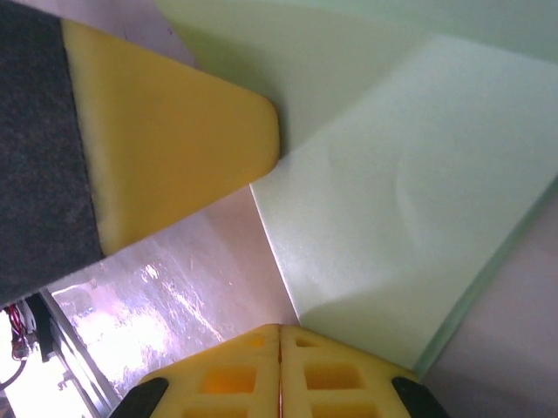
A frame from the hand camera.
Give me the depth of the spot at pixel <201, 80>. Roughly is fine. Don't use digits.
Six centimetres.
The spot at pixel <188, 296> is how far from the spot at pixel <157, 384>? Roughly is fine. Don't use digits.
Six centimetres.
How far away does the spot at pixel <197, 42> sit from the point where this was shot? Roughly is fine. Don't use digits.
Nine centimetres.
